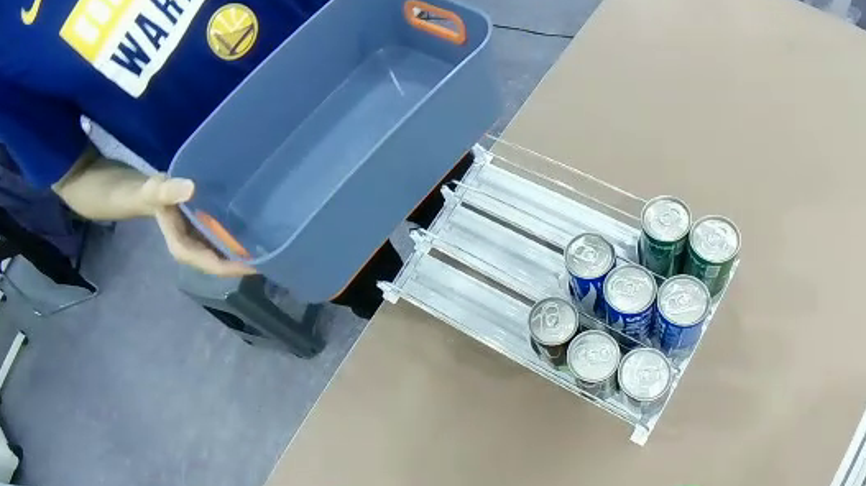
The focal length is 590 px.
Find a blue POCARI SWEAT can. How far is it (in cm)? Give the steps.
Position in the image: (682, 301)
Endpoints: (655, 313), (706, 319)
Size in the image = √((706 − 655)² + (319 − 313)²) = 51 px
Physical size ≈ 5.0 cm
Depth = focal length × physical size ÷ size in the image = 590 × 5.0 ÷ 51 = 57.8 cm
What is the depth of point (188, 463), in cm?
171.7
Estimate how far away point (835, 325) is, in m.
0.643
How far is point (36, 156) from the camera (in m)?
0.516
